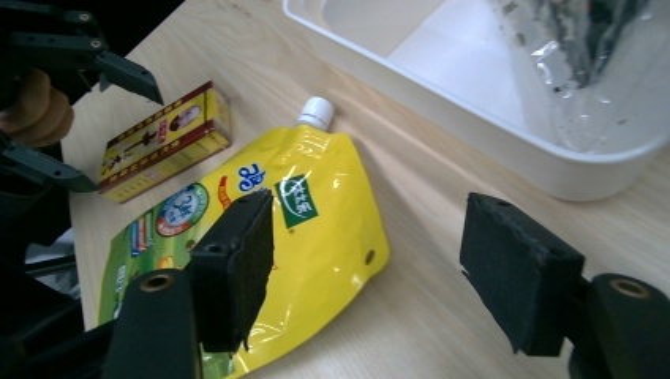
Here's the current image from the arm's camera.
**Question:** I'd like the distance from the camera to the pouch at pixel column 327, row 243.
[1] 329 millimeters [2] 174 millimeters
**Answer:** 2

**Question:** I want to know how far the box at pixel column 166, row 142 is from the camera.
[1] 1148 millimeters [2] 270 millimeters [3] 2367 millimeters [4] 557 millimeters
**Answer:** 2

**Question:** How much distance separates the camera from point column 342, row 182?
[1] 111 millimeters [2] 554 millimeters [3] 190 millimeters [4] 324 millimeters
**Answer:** 3

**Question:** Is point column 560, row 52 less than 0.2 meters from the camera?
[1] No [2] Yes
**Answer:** 2

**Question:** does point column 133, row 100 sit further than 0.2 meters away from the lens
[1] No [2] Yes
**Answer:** 2

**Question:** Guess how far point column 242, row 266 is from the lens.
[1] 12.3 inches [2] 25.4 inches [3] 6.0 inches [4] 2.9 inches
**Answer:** 4

